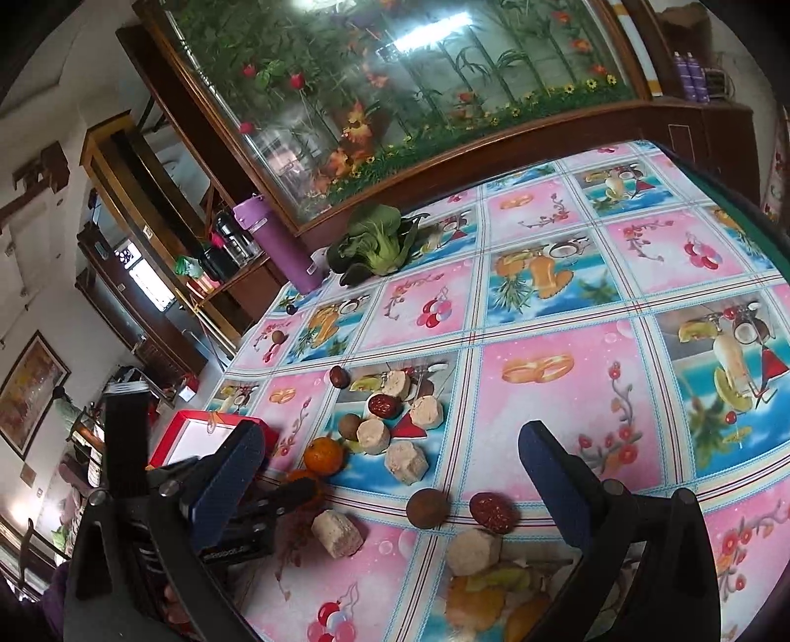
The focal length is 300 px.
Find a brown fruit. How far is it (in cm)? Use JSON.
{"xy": [385, 406], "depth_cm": 23.1}
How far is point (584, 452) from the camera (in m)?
0.138
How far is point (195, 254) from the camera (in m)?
1.840
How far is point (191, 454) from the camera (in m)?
0.346
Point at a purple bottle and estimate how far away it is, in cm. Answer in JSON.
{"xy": [256, 217], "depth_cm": 47.7}
